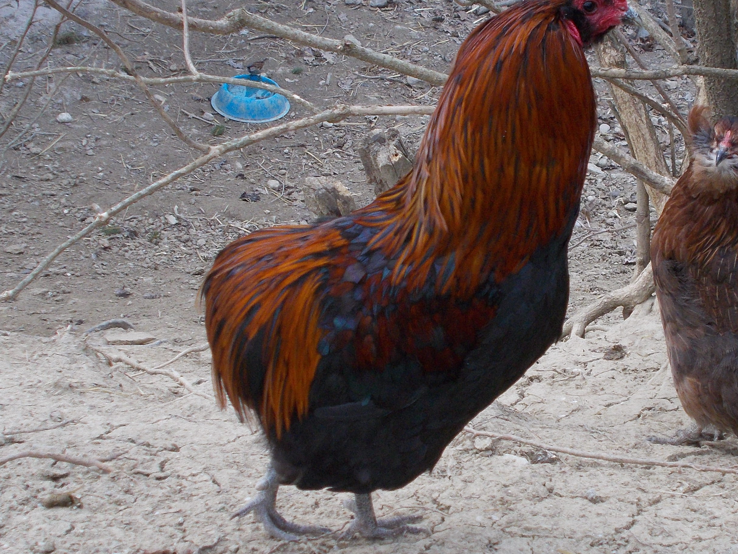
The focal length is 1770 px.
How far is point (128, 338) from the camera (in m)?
2.24
